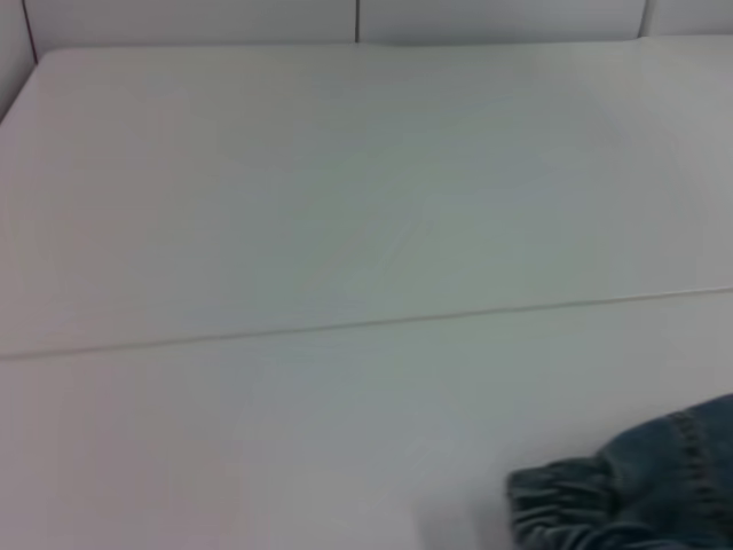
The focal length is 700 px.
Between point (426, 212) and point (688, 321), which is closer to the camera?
point (688, 321)

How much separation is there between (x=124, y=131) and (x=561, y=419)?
0.503 metres

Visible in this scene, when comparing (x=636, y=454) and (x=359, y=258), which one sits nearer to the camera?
(x=636, y=454)

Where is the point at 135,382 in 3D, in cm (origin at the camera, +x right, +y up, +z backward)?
(-12.5, -5.8, -39.2)

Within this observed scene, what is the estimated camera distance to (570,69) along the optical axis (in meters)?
0.888

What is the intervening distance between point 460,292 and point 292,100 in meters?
0.384

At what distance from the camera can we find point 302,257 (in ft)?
1.642

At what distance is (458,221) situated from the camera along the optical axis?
1.807 feet

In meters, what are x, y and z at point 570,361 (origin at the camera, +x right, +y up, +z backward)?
(0.125, -0.049, -0.415)

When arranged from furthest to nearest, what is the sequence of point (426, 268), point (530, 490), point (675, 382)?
point (426, 268)
point (675, 382)
point (530, 490)

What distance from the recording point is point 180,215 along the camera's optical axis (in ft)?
1.796

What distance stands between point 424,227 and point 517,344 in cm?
14.8

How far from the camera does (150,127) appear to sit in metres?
0.690

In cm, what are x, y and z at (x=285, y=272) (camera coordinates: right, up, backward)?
(-5.1, 0.4, -48.4)

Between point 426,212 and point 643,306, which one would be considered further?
point 426,212

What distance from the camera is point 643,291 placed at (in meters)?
0.477

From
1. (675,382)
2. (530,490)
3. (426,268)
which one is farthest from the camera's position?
(426,268)

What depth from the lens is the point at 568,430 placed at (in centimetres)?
36.9

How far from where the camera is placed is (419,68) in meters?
0.866

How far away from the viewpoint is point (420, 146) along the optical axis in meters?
0.673

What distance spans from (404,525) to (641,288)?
0.260m

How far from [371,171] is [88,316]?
0.933 feet

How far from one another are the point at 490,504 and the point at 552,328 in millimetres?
148
